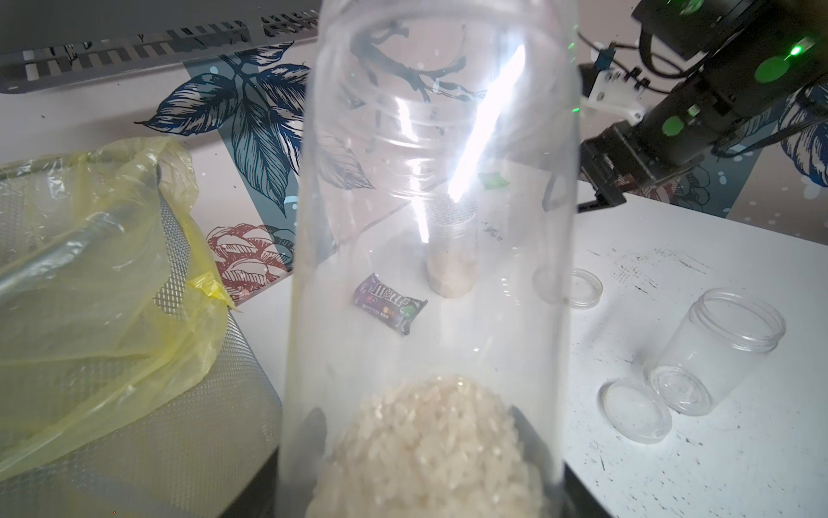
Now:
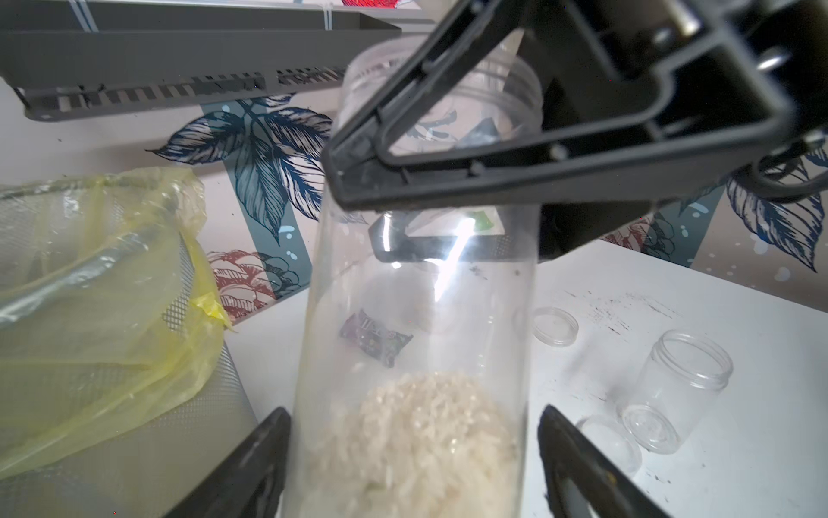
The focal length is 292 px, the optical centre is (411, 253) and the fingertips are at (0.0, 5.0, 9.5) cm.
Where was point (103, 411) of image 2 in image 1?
[101, 405]
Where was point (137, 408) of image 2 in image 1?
[140, 398]
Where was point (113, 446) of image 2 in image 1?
[123, 435]
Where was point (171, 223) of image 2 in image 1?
[151, 199]
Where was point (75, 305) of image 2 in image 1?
[41, 299]
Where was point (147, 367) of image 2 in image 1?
[145, 355]
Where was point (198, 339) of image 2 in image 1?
[199, 322]
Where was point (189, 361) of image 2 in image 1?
[192, 345]
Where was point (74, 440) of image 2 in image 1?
[74, 437]
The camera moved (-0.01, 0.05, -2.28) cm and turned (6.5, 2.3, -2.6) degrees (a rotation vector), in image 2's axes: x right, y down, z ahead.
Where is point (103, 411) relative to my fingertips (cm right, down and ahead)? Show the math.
In image 1: (101, 405)
Lens distortion: small
With the camera's turn undone = (101, 405) rotated by (-6.5, -2.3, 2.6) degrees = (44, 442)
Disparity in x = 44 - 103 = -59 px
Pixels from centre = 44 - 411 = -367 px
Depth = (focal length * move right - pixels from centre * move ahead) / disparity = (292 * (-0.01) - (-367) * (-2.28)) / (-59) = (-2.92 - 836.76) / (-59) = -839.68 / (-59) = 14.2 cm
Right of the camera ≈ -15.1 cm
Down from the camera ≈ 7.3 cm
Offset = (right, down, depth) - fingertips = (-15.1, 7.3, 14.2) - (0.0, 5.0, 9.5) = (-15.1, 2.3, 4.7) cm
Is that point where the fingertips would close? no
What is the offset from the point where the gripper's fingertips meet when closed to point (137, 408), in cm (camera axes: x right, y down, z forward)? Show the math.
In image 1: (140, 398)
Lens distortion: small
With the camera's turn undone = (140, 398) rotated by (-6.5, -2.3, 2.6) degrees = (90, 435)
Disparity in x = 90 - 137 = -47 px
Pixels from centre = 90 - 411 = -321 px
Depth = (focal length * move right - pixels from centre * move ahead) / disparity = (292 * (-0.01) - (-321) * (-2.28)) / (-47) = (-2.92 - 731.88) / (-47) = -734.8 / (-47) = 15.6 cm
Right of the camera ≈ -14.7 cm
Down from the camera ≈ 7.8 cm
Offset = (right, down, depth) - fingertips = (-14.7, 7.8, 15.6) - (0.0, 5.0, 9.5) = (-14.7, 2.8, 6.1) cm
Is that point where the fingertips would close? no
